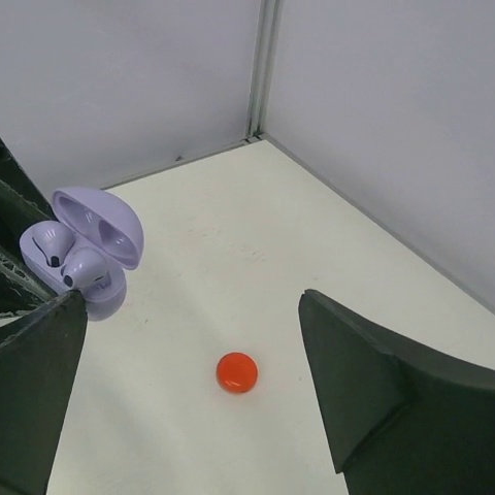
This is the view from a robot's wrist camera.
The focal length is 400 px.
Operator: Where does the earbud at (53, 237) sit laterally compared with the fingertips?
Robot: 0.054 m to the left
Operator: In this picture, how far from the camera is the earbud at (53, 237)?
Robot: About 0.154 m
Operator: Relative to my fingertips, how far to the side is the lilac charging case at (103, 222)?
Robot: 0.035 m to the left
